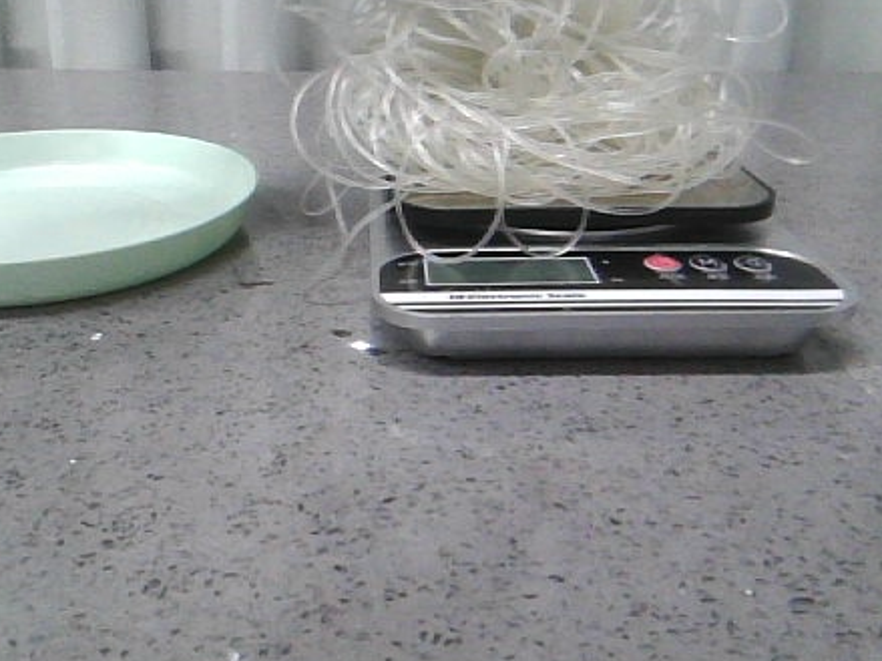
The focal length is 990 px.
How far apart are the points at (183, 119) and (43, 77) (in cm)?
12.2
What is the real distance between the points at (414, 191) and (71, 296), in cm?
12.3
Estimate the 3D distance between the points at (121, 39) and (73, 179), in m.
0.322
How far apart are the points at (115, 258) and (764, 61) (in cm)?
59.8
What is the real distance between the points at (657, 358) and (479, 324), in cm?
5.8
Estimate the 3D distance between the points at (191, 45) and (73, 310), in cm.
53.3
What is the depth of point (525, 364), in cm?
30.1
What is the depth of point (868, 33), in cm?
81.2
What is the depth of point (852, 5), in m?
0.806
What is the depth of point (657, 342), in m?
0.296
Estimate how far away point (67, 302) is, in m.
0.339
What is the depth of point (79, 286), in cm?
33.7
